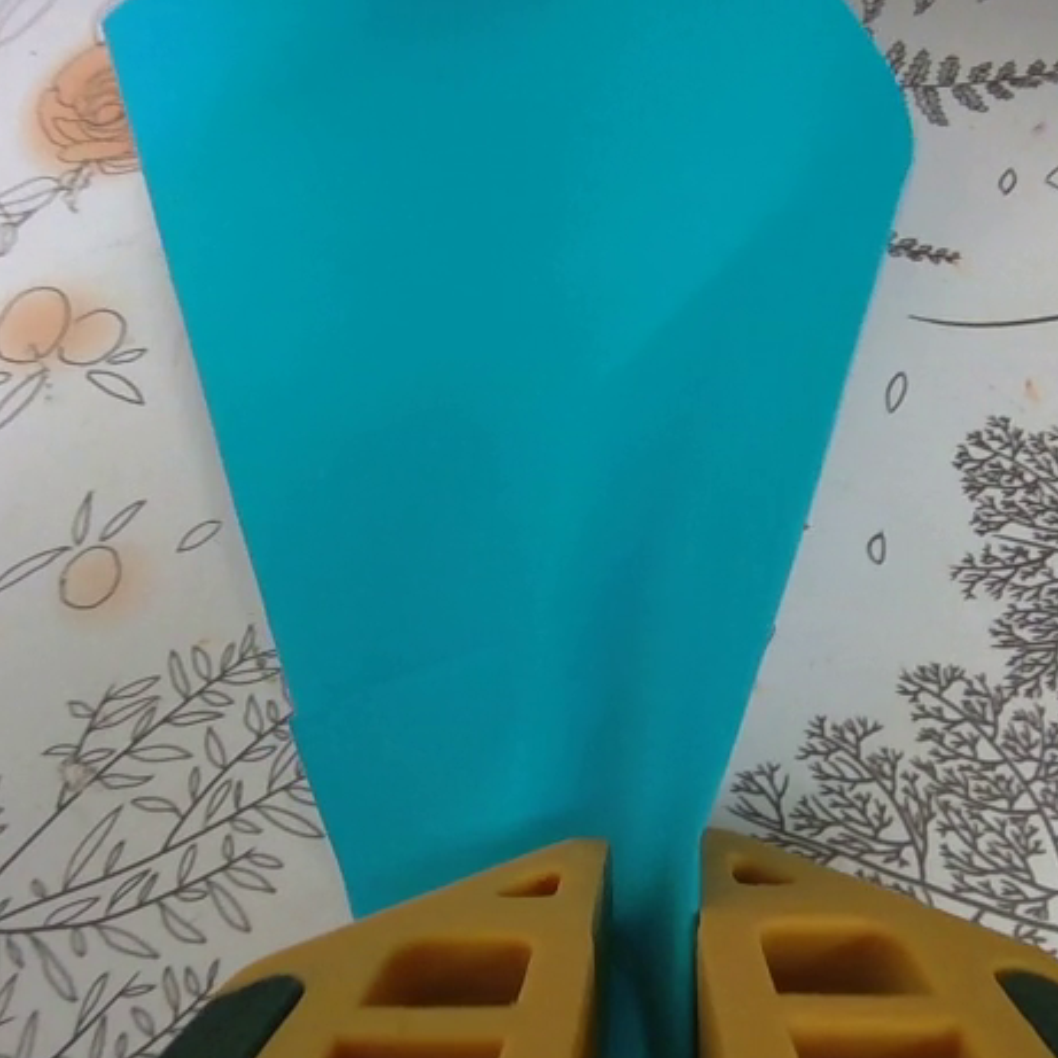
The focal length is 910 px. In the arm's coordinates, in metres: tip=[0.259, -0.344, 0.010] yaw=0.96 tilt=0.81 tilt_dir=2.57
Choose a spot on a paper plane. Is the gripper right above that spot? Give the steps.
Paper plane: at (526, 405)
Spot straight below the gripper: (646, 878)
Offset right in the picture ~ -0.014 m
Offset up in the picture ~ 0.057 m
Picture right, in the arm's axes = (cos(yaw), sin(yaw)) = (cos(0.96), sin(0.96)) = (0.574, 0.819)
Picture up, in the arm's axes = (-sin(yaw), cos(yaw)) = (-0.819, 0.574)
Move = offset right * picture right + offset up * picture up = -0.014 * (0.574, 0.819) + 0.057 * (-0.819, 0.574) = (-0.055, 0.021) m
Goal = tip + move = (0.259, -0.344) + (-0.055, 0.021) = (0.204, -0.323) m
Length of the move = sqrt((-0.055)**2 + 0.021**2) = 0.059 m
Lined up (within 0.02 m)? 0.059 >= 0.02, so no
